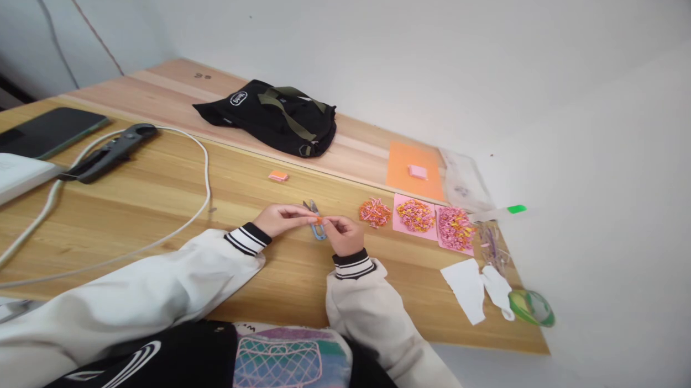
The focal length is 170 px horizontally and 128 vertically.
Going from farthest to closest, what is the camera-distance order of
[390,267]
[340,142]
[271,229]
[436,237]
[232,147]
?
[340,142] → [436,237] → [232,147] → [390,267] → [271,229]

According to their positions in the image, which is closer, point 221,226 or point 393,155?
point 221,226

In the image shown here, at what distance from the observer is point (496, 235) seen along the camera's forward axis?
0.537 m

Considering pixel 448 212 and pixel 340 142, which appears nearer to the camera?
pixel 448 212

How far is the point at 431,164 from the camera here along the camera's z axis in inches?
24.91

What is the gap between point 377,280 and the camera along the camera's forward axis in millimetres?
270

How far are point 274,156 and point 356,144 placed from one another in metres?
0.271

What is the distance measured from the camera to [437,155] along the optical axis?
0.683 m

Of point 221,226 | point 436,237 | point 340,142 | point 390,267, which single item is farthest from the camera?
point 340,142

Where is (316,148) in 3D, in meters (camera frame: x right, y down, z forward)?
(-0.077, -0.161, 0.464)

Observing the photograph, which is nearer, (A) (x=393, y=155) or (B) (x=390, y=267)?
(B) (x=390, y=267)

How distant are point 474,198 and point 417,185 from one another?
0.226 metres

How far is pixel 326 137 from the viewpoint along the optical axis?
0.505m

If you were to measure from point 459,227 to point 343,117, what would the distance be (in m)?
0.594

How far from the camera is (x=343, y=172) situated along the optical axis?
48.5 cm

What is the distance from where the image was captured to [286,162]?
0.435m

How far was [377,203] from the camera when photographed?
448 mm

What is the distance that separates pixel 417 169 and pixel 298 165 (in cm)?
38.6

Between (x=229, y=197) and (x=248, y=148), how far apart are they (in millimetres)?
175

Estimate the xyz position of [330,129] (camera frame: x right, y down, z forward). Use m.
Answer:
(-0.046, -0.258, 0.522)

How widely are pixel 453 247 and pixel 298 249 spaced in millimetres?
383

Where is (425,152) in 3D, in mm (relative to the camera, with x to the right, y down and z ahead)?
(303, -209, 668)

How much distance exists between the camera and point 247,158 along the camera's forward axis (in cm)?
40.7
